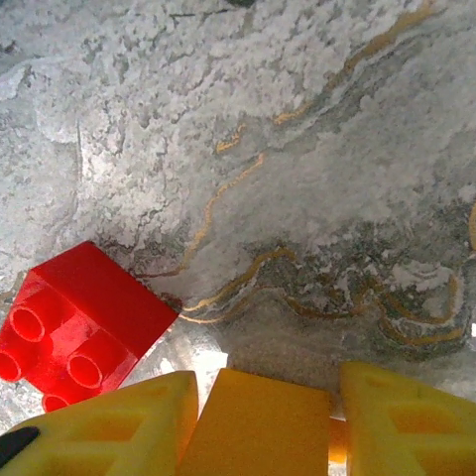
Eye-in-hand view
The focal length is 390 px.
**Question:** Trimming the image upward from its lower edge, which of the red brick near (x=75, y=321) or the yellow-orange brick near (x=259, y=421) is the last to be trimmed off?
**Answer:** The red brick

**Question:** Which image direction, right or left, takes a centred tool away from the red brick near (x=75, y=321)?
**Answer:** Right

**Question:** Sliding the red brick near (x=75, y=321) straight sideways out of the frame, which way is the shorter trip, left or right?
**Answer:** Left

